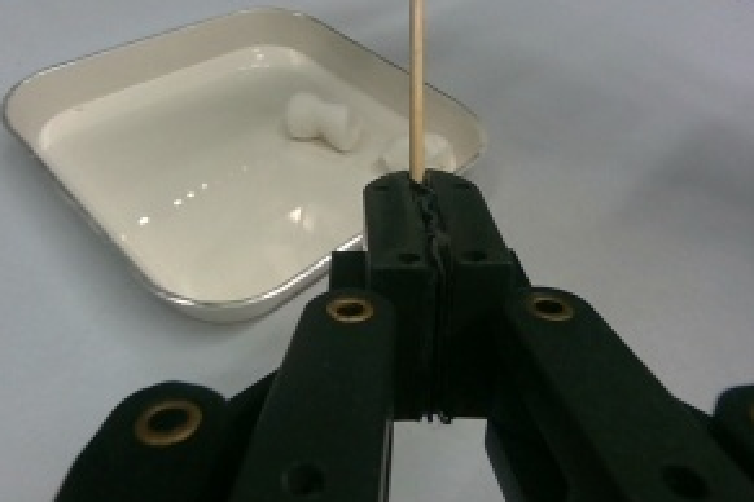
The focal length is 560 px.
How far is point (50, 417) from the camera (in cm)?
14.8
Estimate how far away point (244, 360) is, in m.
0.166
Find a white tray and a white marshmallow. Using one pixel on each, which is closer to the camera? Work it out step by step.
White tray: pixel (224, 200), depth: about 21.1 cm
White marshmallow: pixel (319, 117), depth: about 24.3 cm
Compare the depths: 21.1 < 24.3
Closer to the camera: white tray
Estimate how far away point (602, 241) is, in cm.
22.0
